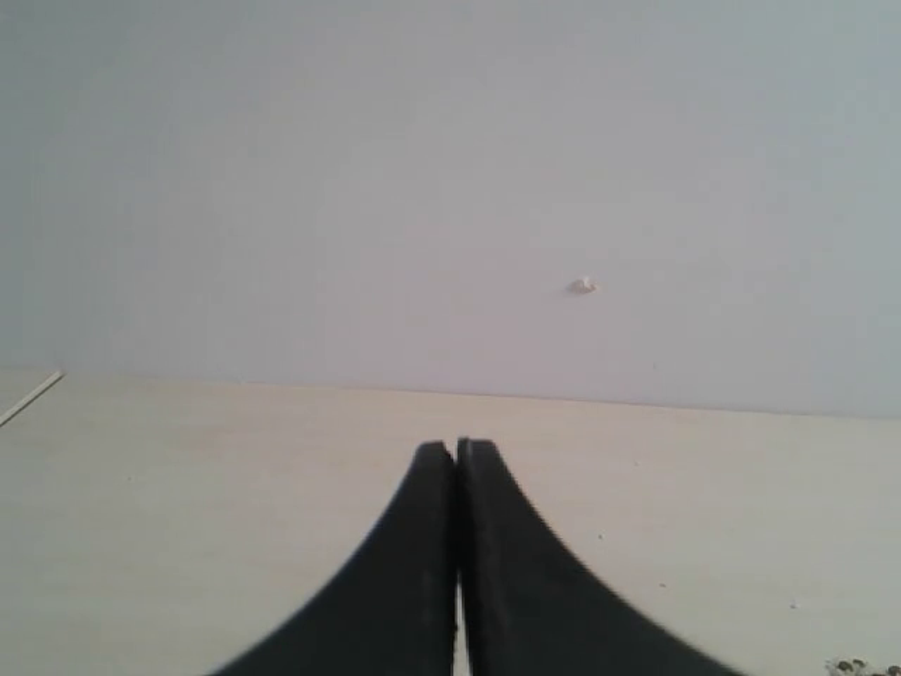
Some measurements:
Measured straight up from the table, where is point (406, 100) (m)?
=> 0.290 m
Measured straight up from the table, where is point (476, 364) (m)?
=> 0.039 m
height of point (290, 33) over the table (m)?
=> 0.335 m
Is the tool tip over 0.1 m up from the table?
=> yes
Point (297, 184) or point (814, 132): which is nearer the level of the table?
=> point (297, 184)
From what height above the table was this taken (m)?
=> 0.311 m
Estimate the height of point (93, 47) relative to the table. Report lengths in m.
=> 0.314 m
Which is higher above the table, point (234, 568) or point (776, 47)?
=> point (776, 47)
